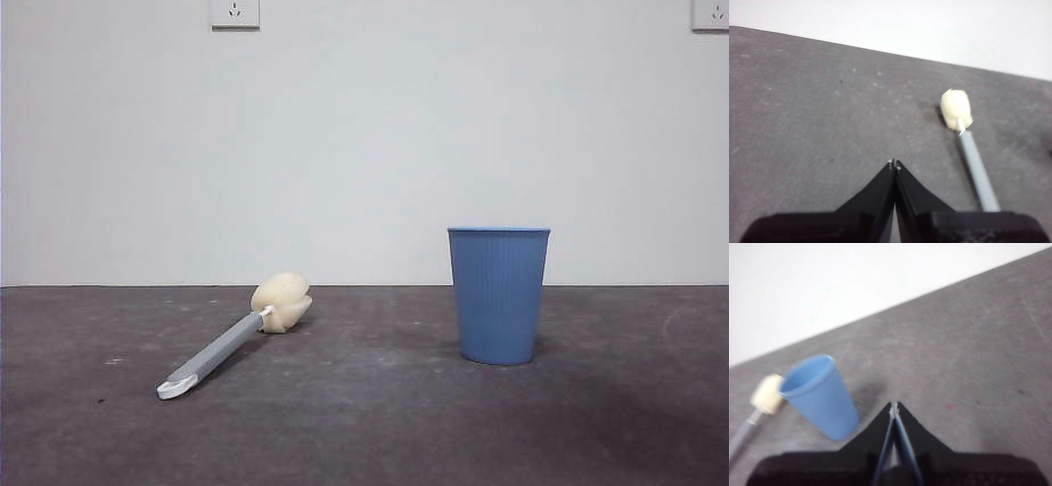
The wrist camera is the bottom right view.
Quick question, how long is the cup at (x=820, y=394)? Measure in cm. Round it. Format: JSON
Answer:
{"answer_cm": 13}
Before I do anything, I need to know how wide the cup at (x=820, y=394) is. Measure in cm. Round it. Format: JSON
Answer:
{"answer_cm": 7}
